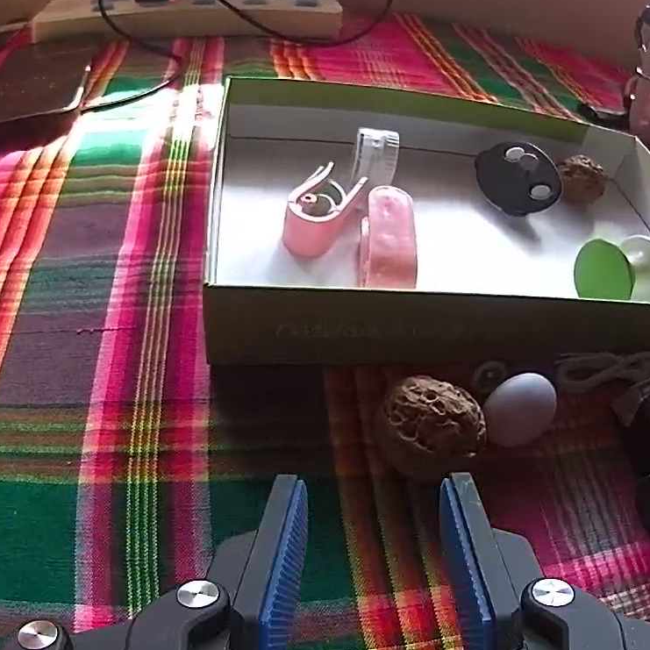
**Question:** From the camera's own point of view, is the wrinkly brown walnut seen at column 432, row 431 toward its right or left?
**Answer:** Right.

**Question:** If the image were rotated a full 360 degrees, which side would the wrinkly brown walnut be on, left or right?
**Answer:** Right.

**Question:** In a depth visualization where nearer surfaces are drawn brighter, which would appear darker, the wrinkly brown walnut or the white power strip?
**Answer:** The white power strip.

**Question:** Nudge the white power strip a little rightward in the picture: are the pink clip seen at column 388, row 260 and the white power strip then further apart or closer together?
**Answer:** Closer together.

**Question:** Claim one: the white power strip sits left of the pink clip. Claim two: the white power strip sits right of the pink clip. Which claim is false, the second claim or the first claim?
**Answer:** The second claim.

